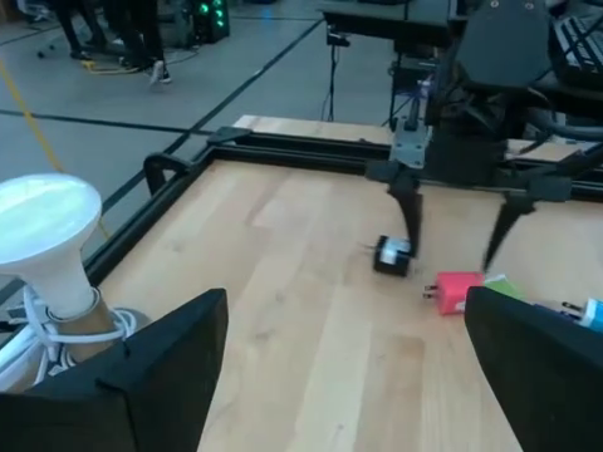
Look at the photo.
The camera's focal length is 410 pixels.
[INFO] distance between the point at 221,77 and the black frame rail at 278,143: 3.35 m
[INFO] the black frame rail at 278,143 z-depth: 0.68 m
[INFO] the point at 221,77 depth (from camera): 3.72 m
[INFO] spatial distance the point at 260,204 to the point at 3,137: 3.05 m
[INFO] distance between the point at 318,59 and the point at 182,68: 1.32 m
